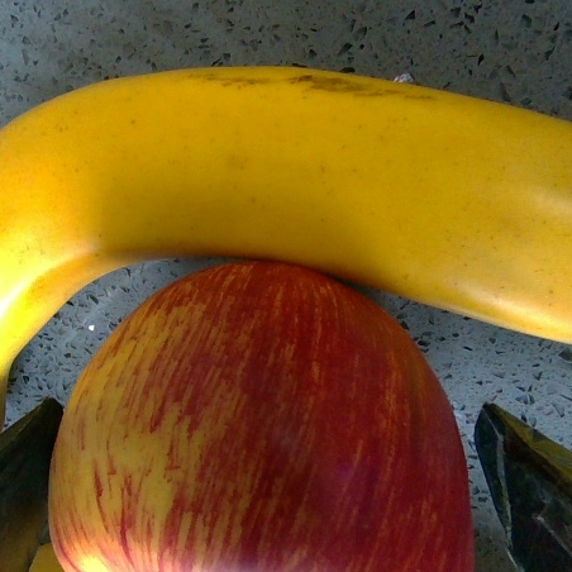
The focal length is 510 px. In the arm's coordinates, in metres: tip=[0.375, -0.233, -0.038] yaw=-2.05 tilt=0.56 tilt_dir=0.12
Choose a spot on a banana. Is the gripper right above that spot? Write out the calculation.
Banana: at (480, 209)
Where the gripper would land: (263, 417)
Error right in the image ≈ 0.036 m
Error up in the image ≈ 0.040 m
Image right, in the arm's axes = (cos(yaw), sin(yaw)) = (cos(-2.05), sin(-2.05)) = (-0.461, -0.887)
Image up, in the arm's axes = (-sin(yaw), cos(yaw)) = (0.887, -0.461)
Move = error right × image right + error up × image up = 0.036 × (-0.461, -0.887) + 0.040 × (0.887, -0.461) = (0.019, -0.050) m
Target = tip + move = (0.375, -0.233) + (0.019, -0.050) = (0.394, -0.283) m
Distance to move = √(0.019² + (-0.050)²) = 0.053 m
Lined up (within 0.02 m)? 0.053 ≥ 0.02, so no
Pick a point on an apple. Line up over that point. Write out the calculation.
Apple: at (258, 448)
Where the gripper would land: (263, 417)
Error right in the image ≈ 0.007 m
Error up in the image ≈ 0.007 m, after correcting for the viewing angle (in raw pixels, the point is below the landing spot)
Image right, in the arm's axes = (cos(yaw), sin(yaw)) = (cos(-2.05), sin(-2.05)) = (-0.461, -0.887)
Image up, in the arm's axes = (-sin(yaw), cos(yaw)) = (0.887, -0.461)
Move = error right × image right + error up × image up = 0.007 × (-0.461, -0.887) + 0.007 × (0.887, -0.461) = (0.003, -0.009) m
Target = tip + move = (0.375, -0.233) + (0.003, -0.009) = (0.378, -0.242) m
Distance to move = √(0.003² + (-0.009)²) = 0.009 m
Lined up before moving (within 0.02 m)? 0.009 < 0.02, so yes
